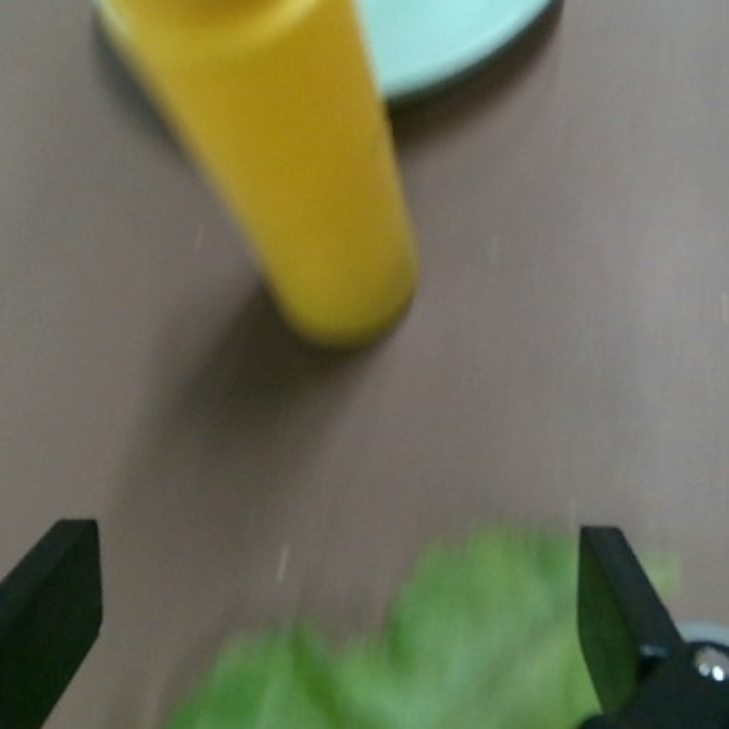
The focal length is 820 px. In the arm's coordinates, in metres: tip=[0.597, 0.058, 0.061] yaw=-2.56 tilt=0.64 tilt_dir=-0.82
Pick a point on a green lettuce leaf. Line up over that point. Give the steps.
Green lettuce leaf: pixel (472, 664)
Spot straight below the gripper: (389, 583)
Error right in the picture ≈ 0.021 m
Error up in the picture ≈ -0.020 m
Picture right, in the arm's axes = (cos(yaw), sin(yaw)) = (cos(-2.56), sin(-2.56)) = (-0.836, -0.549)
Picture up, in the arm's axes = (-sin(yaw), cos(yaw)) = (0.549, -0.836)
Move = error right · picture right + error up · picture up = 0.021 · (-0.836, -0.549) + (-0.020) · (0.549, -0.836) = (-0.029, 0.005) m
Target = tip + move = (0.597, 0.058) + (-0.029, 0.005) = (0.568, 0.063) m
Distance to move = √((-0.029)² + 0.005²) = 0.029 m
Lined up before the move (within 0.02 m)? 0.029 ≥ 0.02, so no
